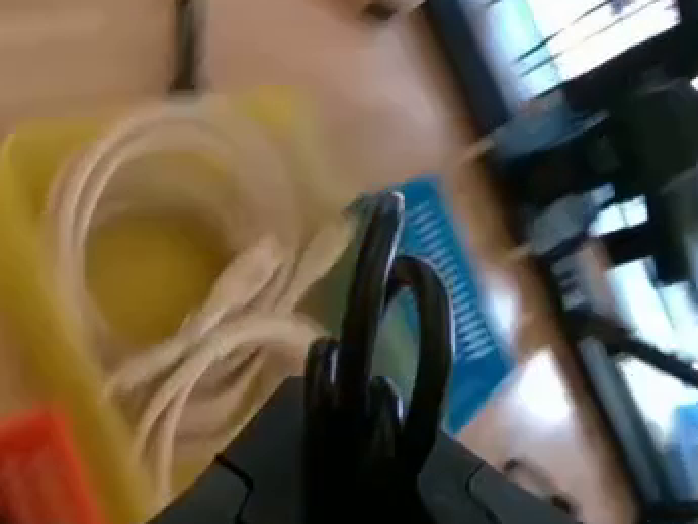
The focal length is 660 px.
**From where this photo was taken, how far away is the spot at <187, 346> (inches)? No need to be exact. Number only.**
11

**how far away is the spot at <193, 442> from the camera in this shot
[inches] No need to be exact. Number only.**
12

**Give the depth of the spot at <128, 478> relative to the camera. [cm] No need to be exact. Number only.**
24

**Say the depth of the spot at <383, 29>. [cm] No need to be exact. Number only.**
59

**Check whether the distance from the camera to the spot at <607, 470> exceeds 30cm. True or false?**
True

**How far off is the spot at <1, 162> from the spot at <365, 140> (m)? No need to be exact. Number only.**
0.33

